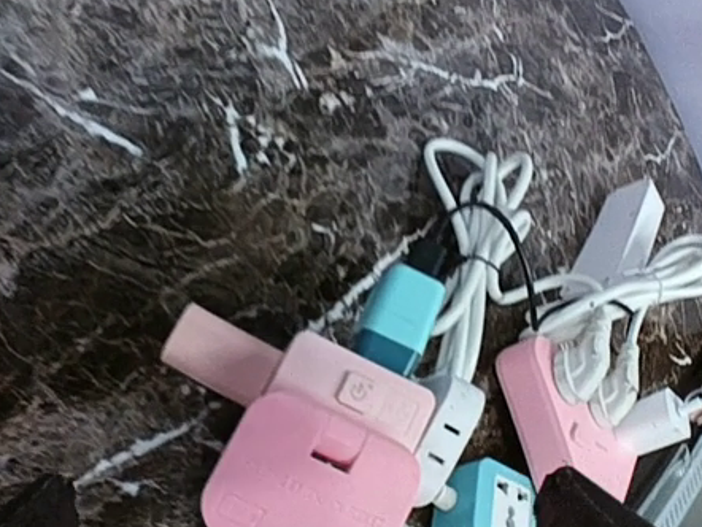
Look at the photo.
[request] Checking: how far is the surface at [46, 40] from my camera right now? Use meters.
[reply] About 0.232 m
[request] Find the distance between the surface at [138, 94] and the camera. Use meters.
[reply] About 0.255 m
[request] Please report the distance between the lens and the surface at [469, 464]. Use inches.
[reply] About 11.1 in
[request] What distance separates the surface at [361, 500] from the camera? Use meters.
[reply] About 0.171 m
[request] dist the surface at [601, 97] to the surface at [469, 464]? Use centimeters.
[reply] About 43.2 cm
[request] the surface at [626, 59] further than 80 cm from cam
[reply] No
